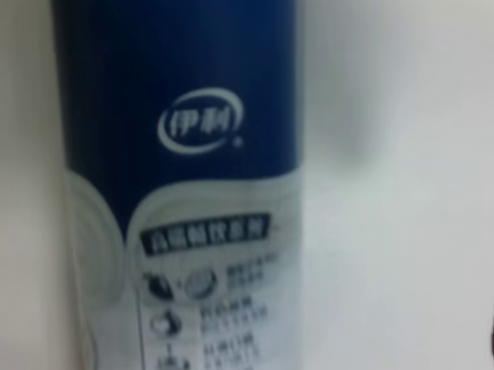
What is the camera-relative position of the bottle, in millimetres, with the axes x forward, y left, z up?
(98, 16, 26)
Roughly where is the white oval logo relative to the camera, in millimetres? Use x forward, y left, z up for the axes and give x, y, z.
(104, 12, 10)
